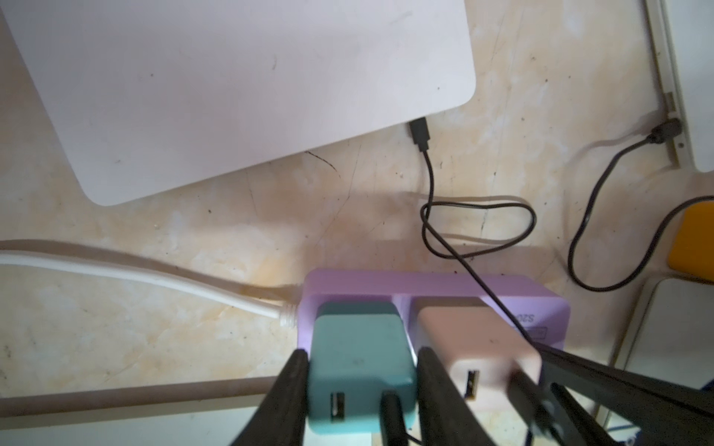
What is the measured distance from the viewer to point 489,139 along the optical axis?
0.506 feet

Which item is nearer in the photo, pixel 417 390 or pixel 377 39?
pixel 417 390

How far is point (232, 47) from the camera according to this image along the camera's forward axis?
4.71 inches

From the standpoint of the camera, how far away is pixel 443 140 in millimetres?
152

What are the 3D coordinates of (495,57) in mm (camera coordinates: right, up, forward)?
(80, 90, 146)

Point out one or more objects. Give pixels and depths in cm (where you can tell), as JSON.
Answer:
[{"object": "teal charger", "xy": [361, 340], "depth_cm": 9.9}, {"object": "white cord", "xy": [155, 275]}, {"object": "pink charger", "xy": [475, 340], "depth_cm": 10.3}, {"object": "thin black cable", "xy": [488, 207]}]

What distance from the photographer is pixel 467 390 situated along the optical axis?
9.6 cm

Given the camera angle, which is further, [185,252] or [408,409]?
[185,252]

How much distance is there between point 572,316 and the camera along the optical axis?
18.3 cm

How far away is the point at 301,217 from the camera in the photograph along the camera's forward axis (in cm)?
15.1

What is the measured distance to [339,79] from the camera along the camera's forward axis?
127 mm

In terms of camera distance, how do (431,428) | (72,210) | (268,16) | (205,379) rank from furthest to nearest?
1. (205,379)
2. (72,210)
3. (268,16)
4. (431,428)

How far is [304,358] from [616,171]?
8.67 inches

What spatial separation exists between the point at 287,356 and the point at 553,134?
0.218 metres

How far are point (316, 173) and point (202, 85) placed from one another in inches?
2.66

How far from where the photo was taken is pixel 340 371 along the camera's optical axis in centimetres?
8.4

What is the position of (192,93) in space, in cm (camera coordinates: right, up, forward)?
(-8.1, 5.8, 12.2)

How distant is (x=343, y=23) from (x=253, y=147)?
72 mm
